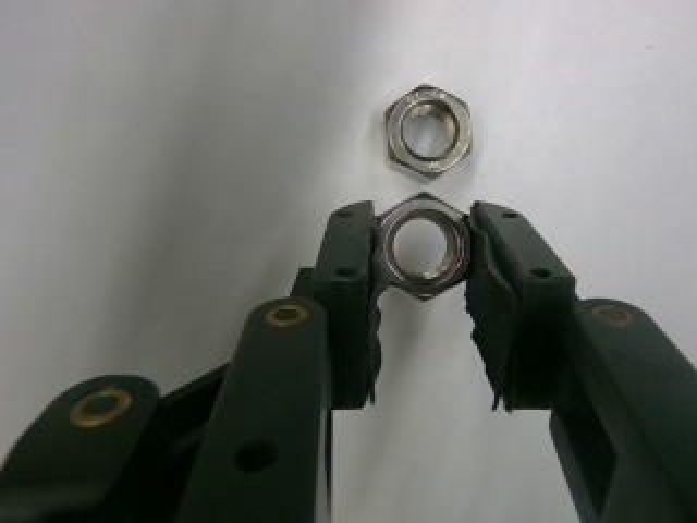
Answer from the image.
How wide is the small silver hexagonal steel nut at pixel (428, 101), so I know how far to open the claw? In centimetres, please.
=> 2.1 centimetres
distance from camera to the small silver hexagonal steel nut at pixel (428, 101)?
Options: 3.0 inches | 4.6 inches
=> 4.6 inches
